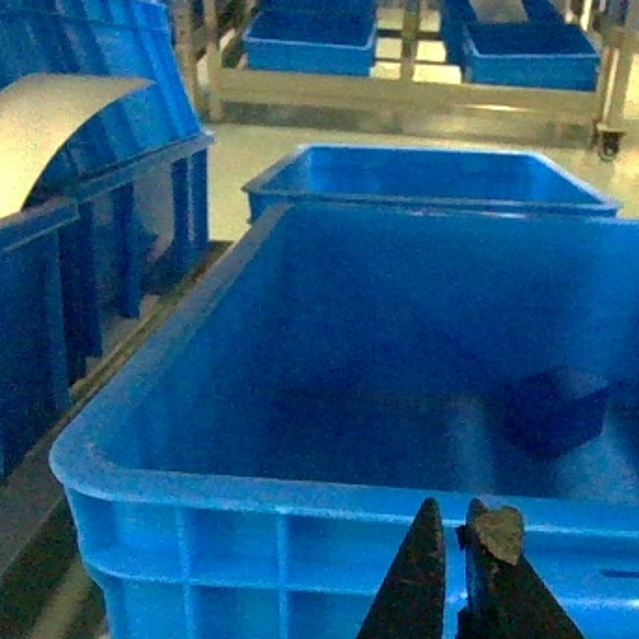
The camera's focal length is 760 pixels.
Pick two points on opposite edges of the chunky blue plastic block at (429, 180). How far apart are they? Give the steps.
True size ≈ 33.5 cm
Edge pixels: (248, 182), (582, 180)
Size in the image = √((582 − 248)² + (182 − 180)²) = 334 px
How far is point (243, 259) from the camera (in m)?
0.423
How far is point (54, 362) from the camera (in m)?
0.550
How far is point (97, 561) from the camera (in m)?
0.200
